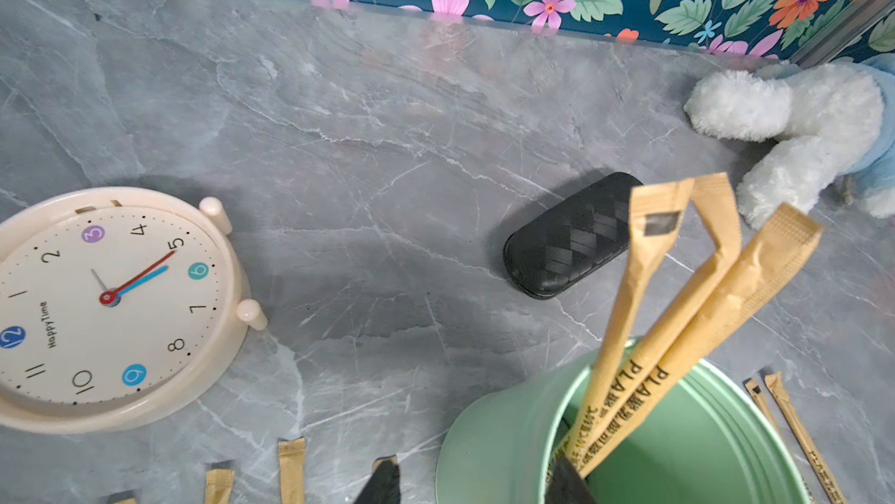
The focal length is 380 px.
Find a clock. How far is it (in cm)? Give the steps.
Pixel: (108, 309)
Endpoints: (113, 187), (113, 429)
Apparent size = 429 - 187 = 242 px
True size: about 12.7 cm
Distance from the camera = focal length * true size / apparent size = 380 * 12.7 / 242 = 19.9 cm
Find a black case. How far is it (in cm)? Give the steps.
Pixel: (578, 235)
Endpoints: (559, 203), (599, 267)
Apparent size = sqrt((599 - 559)^2 + (267 - 203)^2) = 75 px
True size: about 5.7 cm
Distance from the camera = focal length * true size / apparent size = 380 * 5.7 / 75 = 28.9 cm
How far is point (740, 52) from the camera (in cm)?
57.4
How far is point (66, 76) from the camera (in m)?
0.27
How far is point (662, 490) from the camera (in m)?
0.18
